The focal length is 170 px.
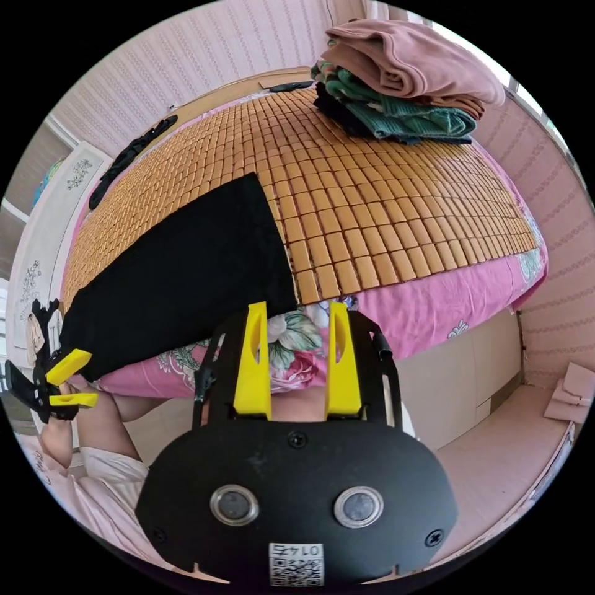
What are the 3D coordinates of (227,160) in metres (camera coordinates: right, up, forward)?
(-0.137, 0.273, 0.249)

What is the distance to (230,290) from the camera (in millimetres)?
183

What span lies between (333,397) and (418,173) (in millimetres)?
315

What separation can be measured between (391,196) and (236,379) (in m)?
0.254

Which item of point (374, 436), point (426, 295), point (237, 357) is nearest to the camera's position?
point (374, 436)

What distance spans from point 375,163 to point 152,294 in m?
0.391

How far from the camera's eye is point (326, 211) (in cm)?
19.2

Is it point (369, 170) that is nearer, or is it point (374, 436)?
point (374, 436)

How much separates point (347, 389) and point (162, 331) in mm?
245

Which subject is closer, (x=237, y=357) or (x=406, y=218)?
(x=237, y=357)

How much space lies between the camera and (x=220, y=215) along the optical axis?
20.3 centimetres

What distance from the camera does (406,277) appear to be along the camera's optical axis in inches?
6.48

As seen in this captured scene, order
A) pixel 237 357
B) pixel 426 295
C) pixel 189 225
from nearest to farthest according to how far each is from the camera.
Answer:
1. pixel 237 357
2. pixel 426 295
3. pixel 189 225

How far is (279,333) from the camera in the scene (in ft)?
0.574

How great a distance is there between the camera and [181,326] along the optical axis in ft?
0.620

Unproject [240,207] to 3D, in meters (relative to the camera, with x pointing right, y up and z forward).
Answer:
(-0.077, 0.126, 0.201)

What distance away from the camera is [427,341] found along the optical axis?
17.0cm

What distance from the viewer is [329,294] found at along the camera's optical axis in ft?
0.569

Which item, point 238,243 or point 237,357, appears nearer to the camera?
point 237,357

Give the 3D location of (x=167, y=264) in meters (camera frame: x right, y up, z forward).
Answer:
(-0.194, 0.056, 0.208)

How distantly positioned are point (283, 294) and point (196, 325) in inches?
4.47

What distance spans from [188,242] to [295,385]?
0.235 metres

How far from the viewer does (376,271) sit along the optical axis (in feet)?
0.567
